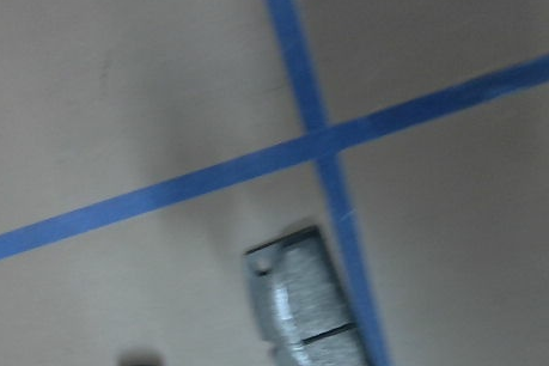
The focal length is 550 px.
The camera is 22.0 centimetres above the table.
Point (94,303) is 0.0 centimetres above the table.
